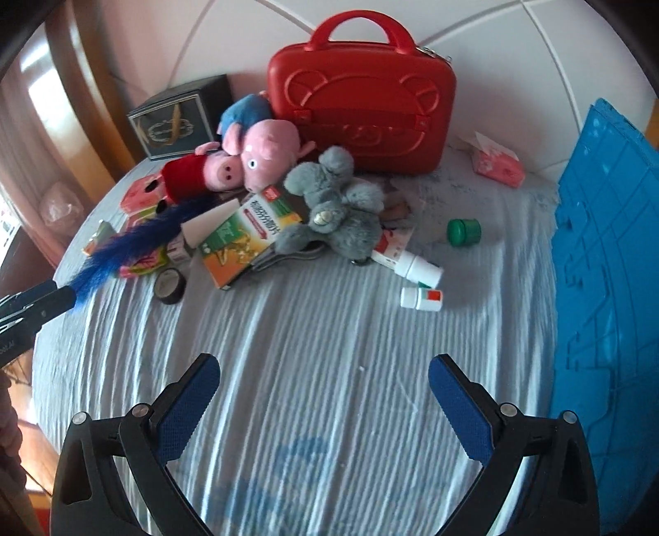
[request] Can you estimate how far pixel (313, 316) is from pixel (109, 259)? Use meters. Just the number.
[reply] 0.325
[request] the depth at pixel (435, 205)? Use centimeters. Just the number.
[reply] 38.6
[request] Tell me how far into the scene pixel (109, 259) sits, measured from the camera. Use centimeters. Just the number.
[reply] 28.3
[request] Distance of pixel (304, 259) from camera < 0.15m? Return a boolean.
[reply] false
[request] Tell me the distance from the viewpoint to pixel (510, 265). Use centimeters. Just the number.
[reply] 32.0
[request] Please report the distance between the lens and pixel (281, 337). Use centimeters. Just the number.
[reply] 29.2
